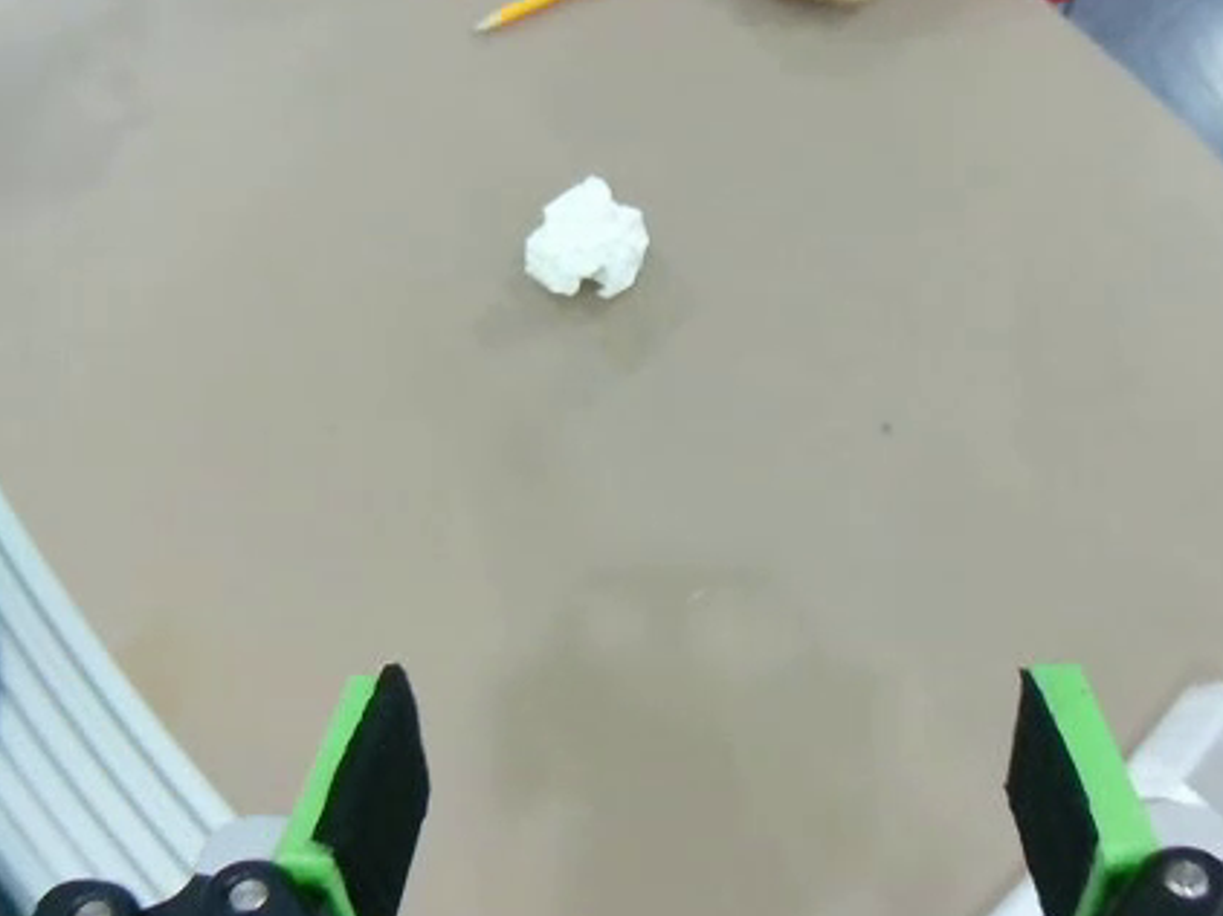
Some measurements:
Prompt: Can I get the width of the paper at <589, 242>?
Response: ~5.2 cm

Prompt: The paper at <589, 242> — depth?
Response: ~46.1 cm

